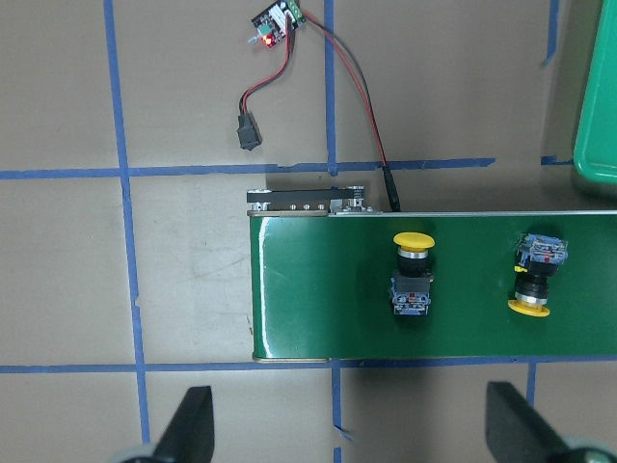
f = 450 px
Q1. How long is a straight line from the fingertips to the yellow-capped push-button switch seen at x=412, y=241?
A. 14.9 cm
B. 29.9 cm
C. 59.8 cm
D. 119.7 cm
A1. B.

